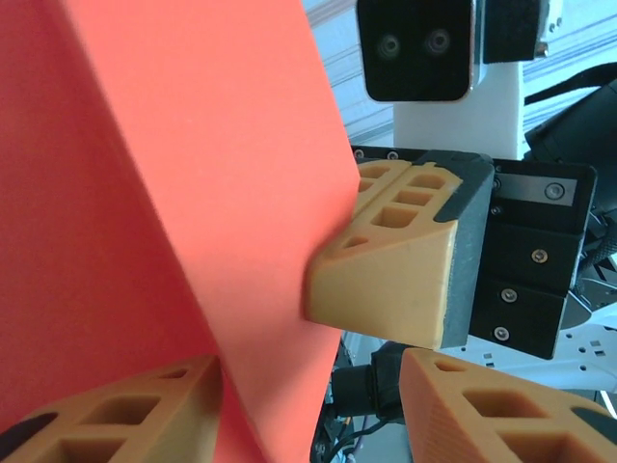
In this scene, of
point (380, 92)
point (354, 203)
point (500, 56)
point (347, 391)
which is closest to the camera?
point (354, 203)

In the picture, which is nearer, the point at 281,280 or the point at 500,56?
the point at 281,280

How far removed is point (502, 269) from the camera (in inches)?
5.41

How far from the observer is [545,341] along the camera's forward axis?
0.427ft

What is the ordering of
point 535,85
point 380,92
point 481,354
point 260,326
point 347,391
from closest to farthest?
1. point 260,326
2. point 380,92
3. point 481,354
4. point 347,391
5. point 535,85

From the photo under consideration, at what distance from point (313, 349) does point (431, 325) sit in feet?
0.100

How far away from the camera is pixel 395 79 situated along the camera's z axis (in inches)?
5.56

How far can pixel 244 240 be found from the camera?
65mm

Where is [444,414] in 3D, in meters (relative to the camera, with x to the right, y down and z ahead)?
(0.025, 0.032, 0.065)

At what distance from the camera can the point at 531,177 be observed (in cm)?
13.3

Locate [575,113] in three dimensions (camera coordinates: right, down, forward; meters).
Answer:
(0.134, -0.057, 0.184)

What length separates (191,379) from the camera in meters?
0.076

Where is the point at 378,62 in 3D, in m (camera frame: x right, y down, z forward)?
(0.028, -0.063, 0.141)

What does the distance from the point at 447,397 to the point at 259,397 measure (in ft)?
0.125

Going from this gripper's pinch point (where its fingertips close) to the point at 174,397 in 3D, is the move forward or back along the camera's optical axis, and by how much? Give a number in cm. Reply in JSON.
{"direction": "back", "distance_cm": 2.5}

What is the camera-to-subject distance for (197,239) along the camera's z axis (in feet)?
0.187

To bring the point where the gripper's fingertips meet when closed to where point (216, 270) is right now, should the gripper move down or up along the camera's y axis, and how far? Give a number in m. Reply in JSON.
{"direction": "up", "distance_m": 0.028}

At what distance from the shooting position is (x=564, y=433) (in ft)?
0.187

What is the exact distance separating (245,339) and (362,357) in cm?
63.2

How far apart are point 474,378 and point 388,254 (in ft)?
0.101

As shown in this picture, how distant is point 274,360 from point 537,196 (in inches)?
4.36

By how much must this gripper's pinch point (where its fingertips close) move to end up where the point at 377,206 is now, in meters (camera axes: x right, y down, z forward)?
(0.020, -0.040, 0.012)

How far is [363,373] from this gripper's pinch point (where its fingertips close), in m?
0.427

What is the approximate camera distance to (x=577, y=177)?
126 mm
